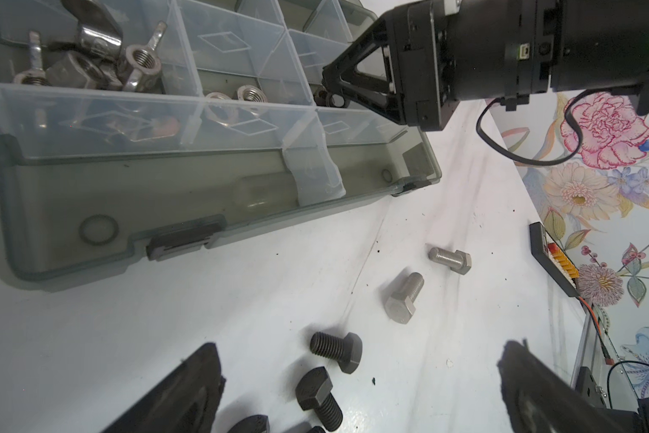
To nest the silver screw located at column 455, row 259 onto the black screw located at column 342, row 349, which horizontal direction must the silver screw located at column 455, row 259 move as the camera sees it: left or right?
Left.
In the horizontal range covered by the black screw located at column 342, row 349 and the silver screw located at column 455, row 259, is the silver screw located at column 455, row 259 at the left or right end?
Right.
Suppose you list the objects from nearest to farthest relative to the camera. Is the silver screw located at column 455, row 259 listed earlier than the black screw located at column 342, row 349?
No.
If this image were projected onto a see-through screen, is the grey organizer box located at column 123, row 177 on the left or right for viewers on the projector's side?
Left.
